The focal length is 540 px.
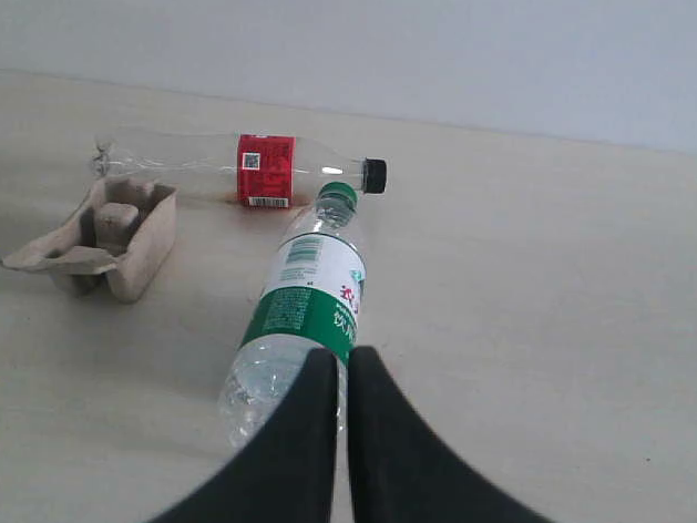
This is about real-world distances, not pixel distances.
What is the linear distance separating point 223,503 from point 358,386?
3.9 centimetres

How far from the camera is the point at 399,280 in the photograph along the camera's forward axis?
1.383ft

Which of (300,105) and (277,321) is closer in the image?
(277,321)

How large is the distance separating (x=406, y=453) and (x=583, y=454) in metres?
0.279

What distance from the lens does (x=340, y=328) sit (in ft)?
0.898

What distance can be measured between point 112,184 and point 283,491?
387mm

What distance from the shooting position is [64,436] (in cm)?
30.1

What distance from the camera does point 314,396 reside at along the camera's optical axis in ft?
0.308

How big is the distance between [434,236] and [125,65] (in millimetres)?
465

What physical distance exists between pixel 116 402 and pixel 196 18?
0.476m

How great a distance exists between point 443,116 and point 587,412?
0.420m

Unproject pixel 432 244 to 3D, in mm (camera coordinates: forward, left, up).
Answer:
(463, -71, 15)

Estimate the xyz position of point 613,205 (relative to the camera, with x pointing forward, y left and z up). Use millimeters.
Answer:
(537, -259, 55)

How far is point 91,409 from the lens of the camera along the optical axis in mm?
315

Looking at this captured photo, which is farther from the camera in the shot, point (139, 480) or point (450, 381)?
point (450, 381)

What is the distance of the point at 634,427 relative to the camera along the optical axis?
0.331 metres

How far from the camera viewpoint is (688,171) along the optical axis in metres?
0.609

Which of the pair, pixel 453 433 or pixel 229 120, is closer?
pixel 453 433

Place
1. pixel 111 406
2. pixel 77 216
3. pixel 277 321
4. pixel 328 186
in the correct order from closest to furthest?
pixel 277 321 → pixel 111 406 → pixel 77 216 → pixel 328 186

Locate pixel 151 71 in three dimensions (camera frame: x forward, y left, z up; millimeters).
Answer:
(677, 246, 237)

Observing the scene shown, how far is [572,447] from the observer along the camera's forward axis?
317 mm

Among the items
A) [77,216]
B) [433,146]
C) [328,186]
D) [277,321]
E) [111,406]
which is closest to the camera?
[277,321]

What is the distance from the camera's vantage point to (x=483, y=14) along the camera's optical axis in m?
0.575
